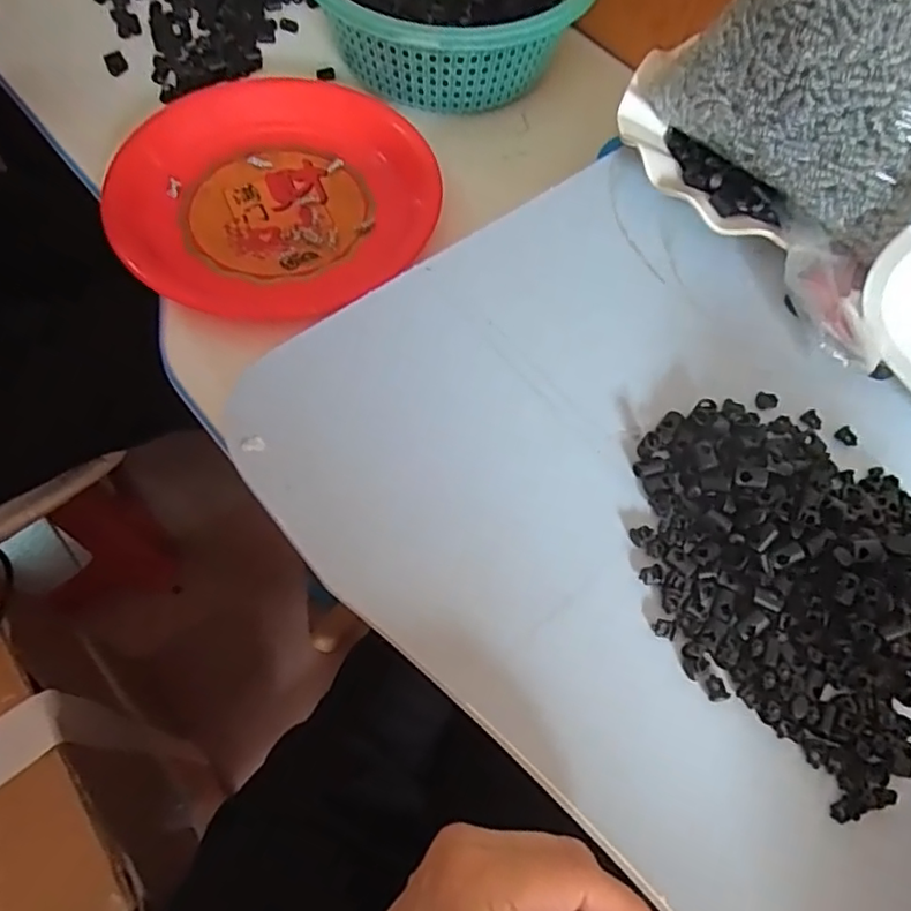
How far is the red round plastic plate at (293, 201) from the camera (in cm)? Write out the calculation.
Edges: (101, 199), (442, 199)
Real size: about 24.7 cm
Size in the image = 442 - 101 = 341 px
Focal length: about 700 px
Depth = focal length * real size / size in the image = 700 * 24.7 / 341 = 50.7 cm
